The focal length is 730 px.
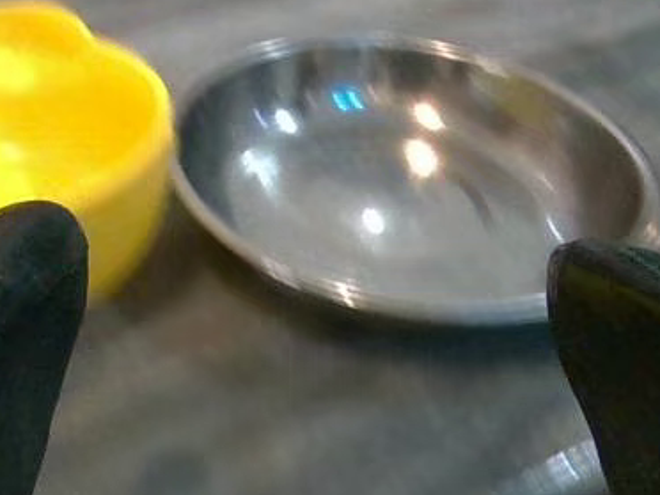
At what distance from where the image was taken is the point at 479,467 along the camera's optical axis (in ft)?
0.621

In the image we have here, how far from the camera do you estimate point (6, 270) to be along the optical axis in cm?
7.5

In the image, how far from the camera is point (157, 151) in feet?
0.614

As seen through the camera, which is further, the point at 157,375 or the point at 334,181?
the point at 334,181

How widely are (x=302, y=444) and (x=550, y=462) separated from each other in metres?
0.064

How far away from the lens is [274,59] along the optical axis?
27.9 cm

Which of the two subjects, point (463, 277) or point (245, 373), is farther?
point (463, 277)

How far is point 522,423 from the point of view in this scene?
0.660 feet

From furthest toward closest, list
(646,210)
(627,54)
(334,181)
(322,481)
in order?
(627,54), (334,181), (646,210), (322,481)

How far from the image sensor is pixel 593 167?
26.2cm

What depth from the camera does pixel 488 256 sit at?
0.819ft

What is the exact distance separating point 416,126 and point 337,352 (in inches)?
4.69

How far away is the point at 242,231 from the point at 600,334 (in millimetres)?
159

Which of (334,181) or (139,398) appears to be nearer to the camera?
(139,398)

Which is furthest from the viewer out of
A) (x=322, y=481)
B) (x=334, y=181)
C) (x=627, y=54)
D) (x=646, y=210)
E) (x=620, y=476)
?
(x=627, y=54)

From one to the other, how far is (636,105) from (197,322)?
0.776ft

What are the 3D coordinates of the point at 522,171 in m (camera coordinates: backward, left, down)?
(-0.281, -0.073, -0.029)

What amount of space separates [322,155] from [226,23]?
13.4 centimetres

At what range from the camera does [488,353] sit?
217mm

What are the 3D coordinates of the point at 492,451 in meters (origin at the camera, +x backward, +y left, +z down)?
(-0.193, -0.041, 0.052)

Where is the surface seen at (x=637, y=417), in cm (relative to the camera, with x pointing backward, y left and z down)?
(-8.3, -3.4, 1.9)

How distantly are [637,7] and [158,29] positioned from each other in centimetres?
28.7

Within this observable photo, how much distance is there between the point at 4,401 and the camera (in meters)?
0.070
